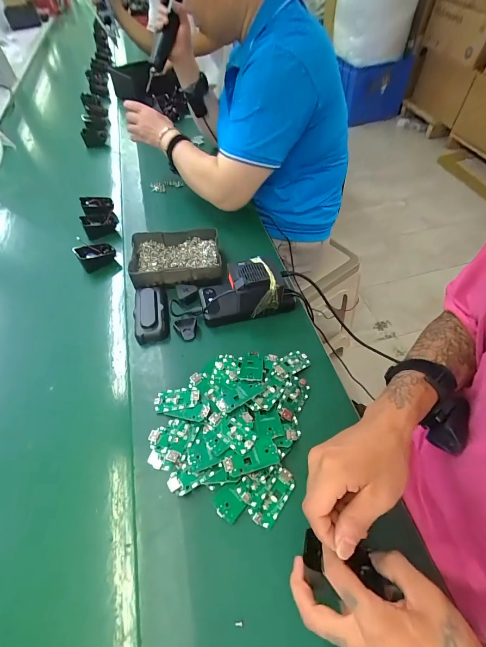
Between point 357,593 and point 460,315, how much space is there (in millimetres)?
311

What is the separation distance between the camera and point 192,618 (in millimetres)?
309

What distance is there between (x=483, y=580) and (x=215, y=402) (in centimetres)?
33.6

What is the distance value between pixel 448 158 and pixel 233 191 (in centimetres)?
240.9

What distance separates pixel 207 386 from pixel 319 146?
54.0cm

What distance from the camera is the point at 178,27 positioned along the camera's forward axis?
73.7 cm

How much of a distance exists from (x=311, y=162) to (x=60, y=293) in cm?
58.9

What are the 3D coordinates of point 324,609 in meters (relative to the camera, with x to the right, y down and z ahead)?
(0.068, 0.238, 0.258)

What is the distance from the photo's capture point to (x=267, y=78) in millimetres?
547

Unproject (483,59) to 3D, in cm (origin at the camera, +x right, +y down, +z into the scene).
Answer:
(149.1, -164.4, 192.8)

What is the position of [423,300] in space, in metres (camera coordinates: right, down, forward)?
(0.904, -0.113, 1.556)

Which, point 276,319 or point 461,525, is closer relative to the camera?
point 461,525

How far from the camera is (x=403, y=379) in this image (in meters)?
0.336

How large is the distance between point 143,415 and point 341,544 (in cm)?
27.3

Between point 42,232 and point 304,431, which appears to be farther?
point 42,232

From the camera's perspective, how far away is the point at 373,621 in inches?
9.04

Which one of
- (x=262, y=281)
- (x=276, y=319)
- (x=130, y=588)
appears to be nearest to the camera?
(x=130, y=588)

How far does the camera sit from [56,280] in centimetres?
62.8

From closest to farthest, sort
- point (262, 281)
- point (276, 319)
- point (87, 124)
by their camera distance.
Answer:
point (262, 281), point (276, 319), point (87, 124)

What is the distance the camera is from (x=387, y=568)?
0.866ft

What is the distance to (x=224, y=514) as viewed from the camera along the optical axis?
34.3 cm

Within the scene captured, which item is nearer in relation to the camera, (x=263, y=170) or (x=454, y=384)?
(x=454, y=384)

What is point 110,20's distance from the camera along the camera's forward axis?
4.499 feet
